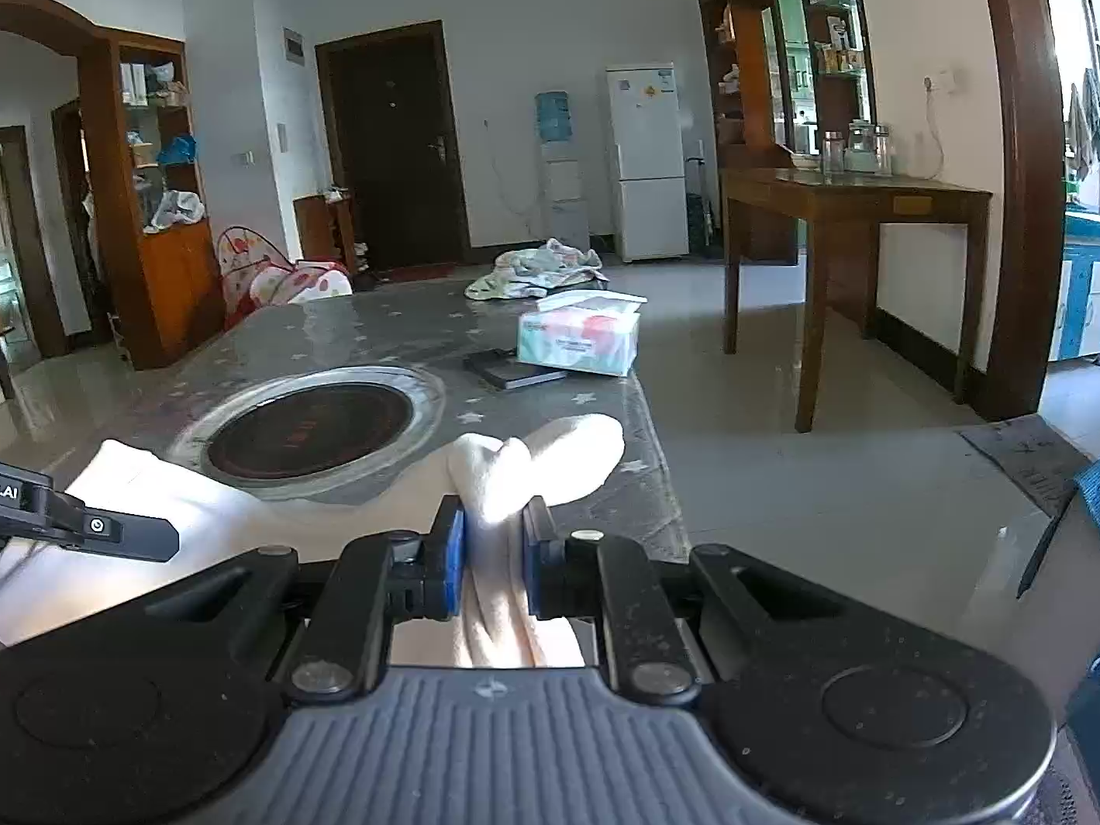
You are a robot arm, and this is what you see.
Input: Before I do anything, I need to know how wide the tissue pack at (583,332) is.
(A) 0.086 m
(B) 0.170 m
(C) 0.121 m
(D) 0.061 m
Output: (A) 0.086 m
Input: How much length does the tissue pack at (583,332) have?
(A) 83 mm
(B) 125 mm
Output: (B) 125 mm
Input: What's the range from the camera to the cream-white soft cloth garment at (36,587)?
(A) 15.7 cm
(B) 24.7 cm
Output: (A) 15.7 cm
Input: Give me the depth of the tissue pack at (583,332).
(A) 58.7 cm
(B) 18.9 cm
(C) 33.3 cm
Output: (A) 58.7 cm
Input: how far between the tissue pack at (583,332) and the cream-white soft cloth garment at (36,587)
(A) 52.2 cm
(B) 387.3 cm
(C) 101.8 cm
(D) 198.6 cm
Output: (A) 52.2 cm
